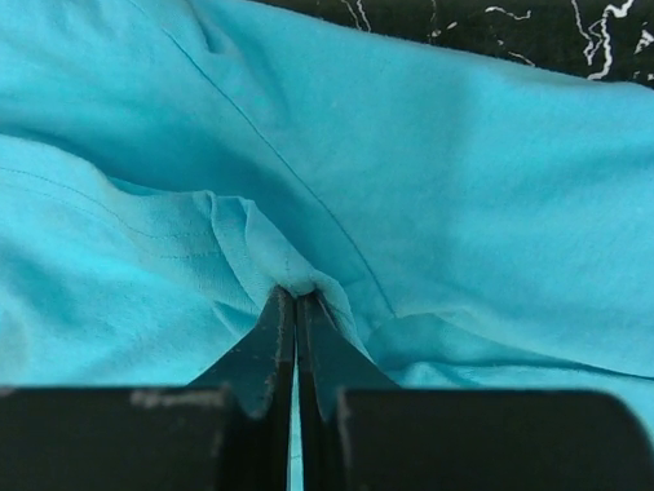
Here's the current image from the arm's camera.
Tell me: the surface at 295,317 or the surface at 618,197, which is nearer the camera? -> surface at 295,317
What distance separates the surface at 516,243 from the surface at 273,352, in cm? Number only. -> 9.6
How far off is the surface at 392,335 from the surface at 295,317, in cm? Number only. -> 5.8
